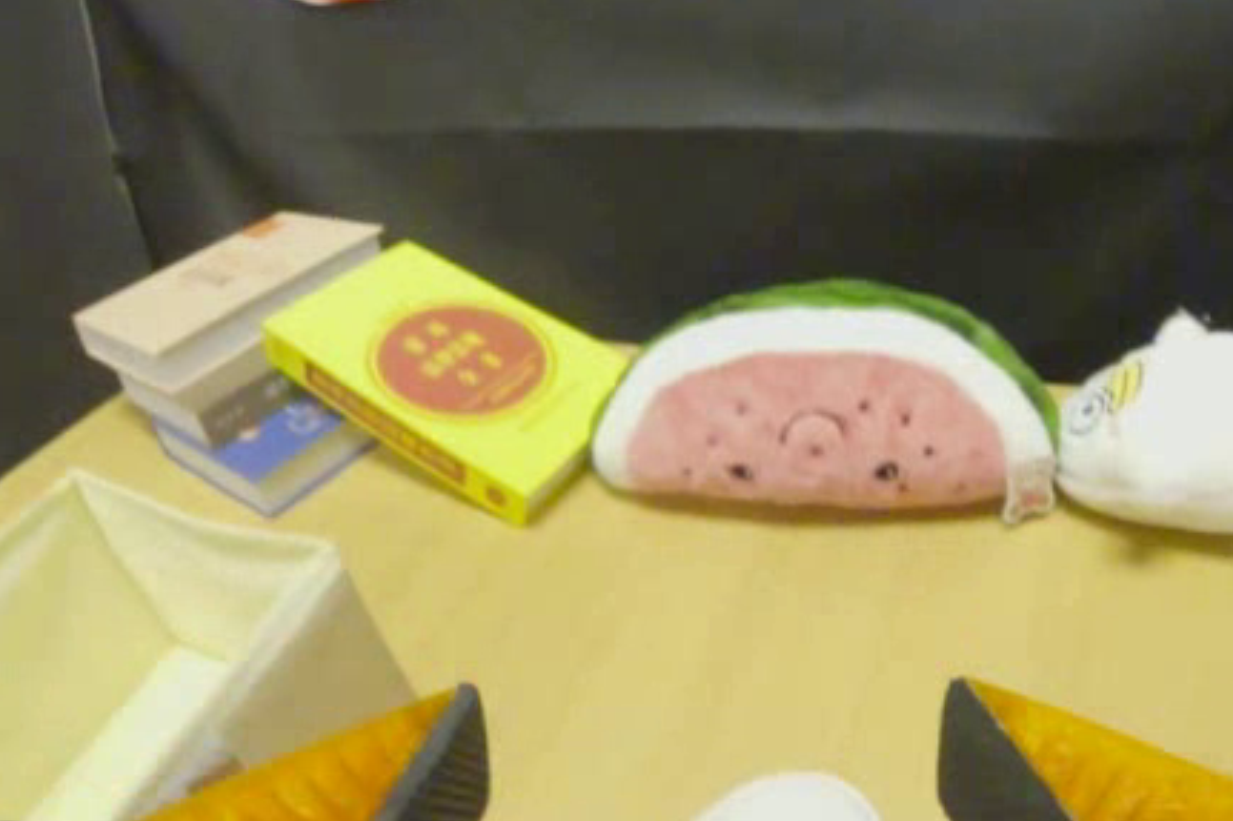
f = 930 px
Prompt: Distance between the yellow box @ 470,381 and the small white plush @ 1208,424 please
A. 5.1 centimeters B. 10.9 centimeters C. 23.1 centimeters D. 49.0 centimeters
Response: D

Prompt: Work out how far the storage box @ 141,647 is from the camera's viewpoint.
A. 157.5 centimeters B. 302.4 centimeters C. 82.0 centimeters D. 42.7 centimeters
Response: D

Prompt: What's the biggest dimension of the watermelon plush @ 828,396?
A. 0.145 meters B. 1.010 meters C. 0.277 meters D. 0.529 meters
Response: C

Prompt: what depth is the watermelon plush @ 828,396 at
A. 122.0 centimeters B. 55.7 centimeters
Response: B

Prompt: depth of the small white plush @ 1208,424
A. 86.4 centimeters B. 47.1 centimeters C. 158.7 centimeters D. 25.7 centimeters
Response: B

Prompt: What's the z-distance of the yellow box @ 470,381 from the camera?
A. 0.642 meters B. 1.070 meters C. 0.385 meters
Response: A

